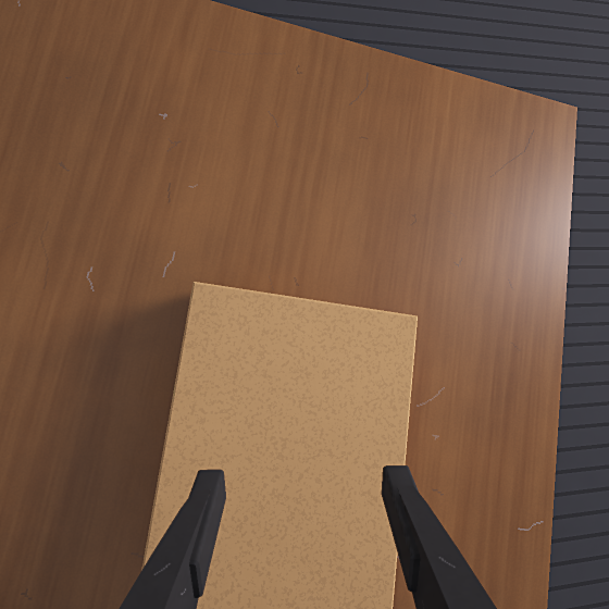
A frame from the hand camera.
Q: Which is further into the scene, the spot at pixel (587, 54) or the box seen at (289, 446)?
A: the spot at pixel (587, 54)
Q: What is the Euclidean distance between the spot at pixel (530, 144) and the box seen at (289, 446)?
A: 0.186 meters
Q: Measure the spot at pixel (412, 445) to the spot at pixel (427, 480), straight line.
A: 0.016 meters
Q: i need the depth for the spot at pixel (412, 445)
A: 0.152 meters
Q: Please report the distance between the lens and the spot at pixel (530, 144).
A: 0.181 meters
